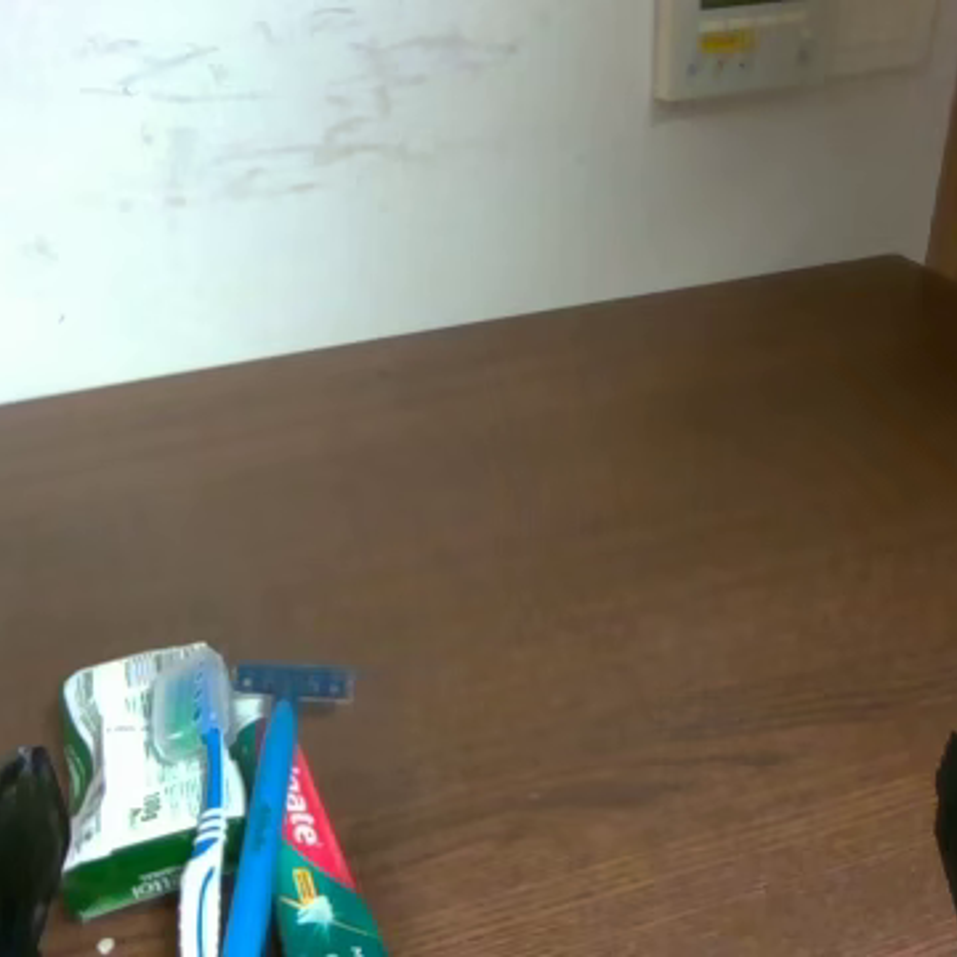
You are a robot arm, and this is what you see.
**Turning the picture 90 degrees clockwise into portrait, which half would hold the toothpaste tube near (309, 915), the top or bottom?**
top

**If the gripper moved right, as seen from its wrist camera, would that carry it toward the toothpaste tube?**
no

